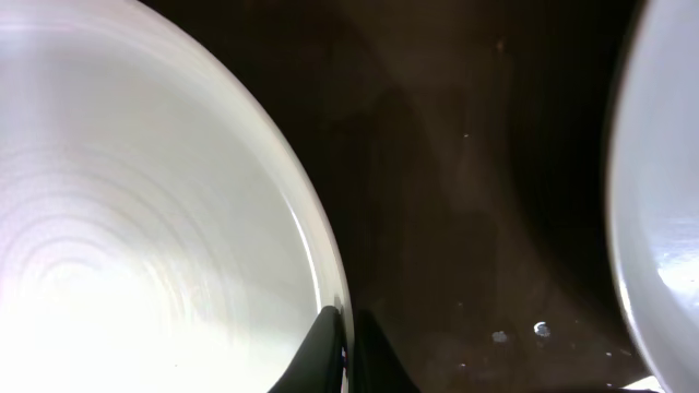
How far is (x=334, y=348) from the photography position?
71mm

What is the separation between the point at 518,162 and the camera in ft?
0.297

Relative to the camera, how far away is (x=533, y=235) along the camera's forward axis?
0.093 meters

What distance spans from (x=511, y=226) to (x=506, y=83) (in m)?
0.037

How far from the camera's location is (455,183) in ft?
0.308

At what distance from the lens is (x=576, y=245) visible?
0.303 feet

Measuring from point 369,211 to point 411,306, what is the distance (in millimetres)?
30

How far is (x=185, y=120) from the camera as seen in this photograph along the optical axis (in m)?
0.101

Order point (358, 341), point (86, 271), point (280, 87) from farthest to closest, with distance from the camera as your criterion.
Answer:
point (86, 271) → point (280, 87) → point (358, 341)

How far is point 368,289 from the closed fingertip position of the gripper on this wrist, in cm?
1.3

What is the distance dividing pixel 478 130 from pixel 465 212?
22 mm

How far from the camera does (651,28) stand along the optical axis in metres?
0.079

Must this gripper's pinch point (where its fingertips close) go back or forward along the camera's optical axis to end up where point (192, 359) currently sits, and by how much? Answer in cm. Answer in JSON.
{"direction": "forward", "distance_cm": 2.3}

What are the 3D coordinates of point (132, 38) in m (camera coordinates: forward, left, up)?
(0.098, 0.060, 0.044)

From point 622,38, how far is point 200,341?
0.145 metres

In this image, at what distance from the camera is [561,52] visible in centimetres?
8.5

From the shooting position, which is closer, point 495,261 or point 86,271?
point 495,261

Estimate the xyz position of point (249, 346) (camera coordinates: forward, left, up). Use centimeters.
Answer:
(11.2, 3.1, -4.8)

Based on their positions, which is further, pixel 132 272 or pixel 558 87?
pixel 132 272

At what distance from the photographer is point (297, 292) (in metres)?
0.104

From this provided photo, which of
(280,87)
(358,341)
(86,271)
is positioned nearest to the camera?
(358,341)

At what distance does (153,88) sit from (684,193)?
0.137 meters

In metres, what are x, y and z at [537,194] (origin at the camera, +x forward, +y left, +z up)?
(0.091, -0.050, 0.000)

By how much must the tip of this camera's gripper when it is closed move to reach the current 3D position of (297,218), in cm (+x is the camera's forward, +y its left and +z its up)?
(0.6, 1.4, 2.8)

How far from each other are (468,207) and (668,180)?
0.045 metres

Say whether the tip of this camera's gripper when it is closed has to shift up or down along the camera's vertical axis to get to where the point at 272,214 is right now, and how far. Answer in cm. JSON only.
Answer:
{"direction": "up", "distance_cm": 2.9}
